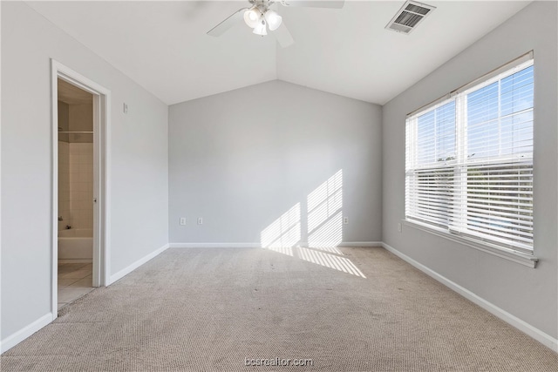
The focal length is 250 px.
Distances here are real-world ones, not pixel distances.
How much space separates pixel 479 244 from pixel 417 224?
104 cm

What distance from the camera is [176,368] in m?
1.57

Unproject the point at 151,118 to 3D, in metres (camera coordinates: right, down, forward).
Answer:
(-1.94, -1.03, 3.86)

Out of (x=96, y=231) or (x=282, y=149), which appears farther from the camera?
(x=282, y=149)

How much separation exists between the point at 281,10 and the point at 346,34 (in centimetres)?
74

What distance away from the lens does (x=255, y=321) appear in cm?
210

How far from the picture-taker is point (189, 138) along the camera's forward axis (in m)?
4.45

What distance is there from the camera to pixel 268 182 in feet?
14.7

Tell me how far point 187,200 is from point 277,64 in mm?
2707

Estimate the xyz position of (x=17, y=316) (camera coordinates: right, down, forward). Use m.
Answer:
(-1.87, 0.93, 1.81)

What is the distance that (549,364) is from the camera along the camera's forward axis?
1.60m

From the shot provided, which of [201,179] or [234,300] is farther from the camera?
[201,179]

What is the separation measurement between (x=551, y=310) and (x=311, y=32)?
3.15 meters

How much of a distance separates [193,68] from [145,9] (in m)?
1.19

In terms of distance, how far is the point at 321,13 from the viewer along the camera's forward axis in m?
2.44

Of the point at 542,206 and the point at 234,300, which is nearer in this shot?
the point at 542,206

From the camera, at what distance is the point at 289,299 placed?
98.3 inches

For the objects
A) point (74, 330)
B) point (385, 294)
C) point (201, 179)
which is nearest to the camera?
point (74, 330)

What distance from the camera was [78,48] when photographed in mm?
2441

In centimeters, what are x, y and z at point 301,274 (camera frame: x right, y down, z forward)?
(28, 111, 316)

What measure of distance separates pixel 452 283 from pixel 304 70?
3.34m

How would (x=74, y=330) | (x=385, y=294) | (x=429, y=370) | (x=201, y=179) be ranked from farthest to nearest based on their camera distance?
(x=201, y=179) > (x=385, y=294) > (x=74, y=330) > (x=429, y=370)

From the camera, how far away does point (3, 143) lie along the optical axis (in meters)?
1.73
